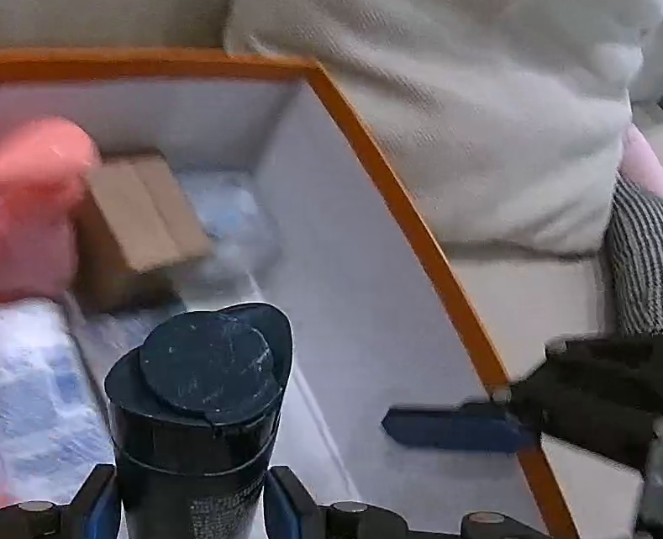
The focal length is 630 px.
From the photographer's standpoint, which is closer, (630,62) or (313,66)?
(313,66)

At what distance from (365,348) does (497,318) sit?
0.229 meters

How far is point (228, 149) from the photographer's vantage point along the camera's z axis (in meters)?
0.303

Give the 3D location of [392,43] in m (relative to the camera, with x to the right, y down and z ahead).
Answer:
(0.040, -0.134, 0.357)

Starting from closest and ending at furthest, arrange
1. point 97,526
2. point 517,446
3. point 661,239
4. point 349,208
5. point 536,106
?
point 97,526
point 517,446
point 349,208
point 536,106
point 661,239

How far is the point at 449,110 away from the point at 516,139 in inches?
2.93

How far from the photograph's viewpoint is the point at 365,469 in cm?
28.3

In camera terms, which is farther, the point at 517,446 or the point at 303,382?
the point at 303,382

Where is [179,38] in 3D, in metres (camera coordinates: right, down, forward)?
(-0.094, -0.154, 0.385)

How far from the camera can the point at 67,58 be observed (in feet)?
0.670

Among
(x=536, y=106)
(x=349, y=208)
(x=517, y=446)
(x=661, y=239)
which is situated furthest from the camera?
(x=661, y=239)

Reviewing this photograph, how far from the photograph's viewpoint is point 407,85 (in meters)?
0.369

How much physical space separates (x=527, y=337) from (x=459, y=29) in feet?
0.811

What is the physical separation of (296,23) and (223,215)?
131mm

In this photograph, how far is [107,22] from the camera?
1.125 ft

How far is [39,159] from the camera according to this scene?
0.611ft

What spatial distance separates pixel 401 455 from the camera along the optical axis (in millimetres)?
270

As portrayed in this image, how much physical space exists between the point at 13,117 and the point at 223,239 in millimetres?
116

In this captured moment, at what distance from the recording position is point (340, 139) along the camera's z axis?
0.285m

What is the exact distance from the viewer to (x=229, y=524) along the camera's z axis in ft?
0.398

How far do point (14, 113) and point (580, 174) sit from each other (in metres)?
0.455

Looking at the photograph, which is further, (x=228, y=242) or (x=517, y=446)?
(x=228, y=242)

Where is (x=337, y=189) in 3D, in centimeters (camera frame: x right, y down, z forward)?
(0.3, -3.7, 29.0)
